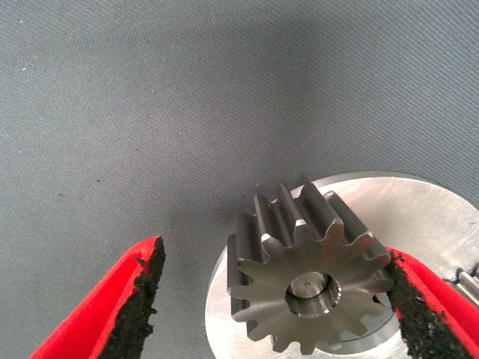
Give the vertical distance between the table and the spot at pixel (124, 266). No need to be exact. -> 0.04 metres
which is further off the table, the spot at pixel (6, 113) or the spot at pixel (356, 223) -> The spot at pixel (356, 223)
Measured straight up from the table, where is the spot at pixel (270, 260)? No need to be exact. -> 0.05 metres
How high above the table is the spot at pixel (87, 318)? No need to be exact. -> 0.06 metres
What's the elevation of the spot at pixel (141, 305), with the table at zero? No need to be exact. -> 0.05 metres
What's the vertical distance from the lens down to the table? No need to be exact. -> 0.11 metres
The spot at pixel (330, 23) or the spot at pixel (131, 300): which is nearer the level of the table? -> The spot at pixel (330, 23)
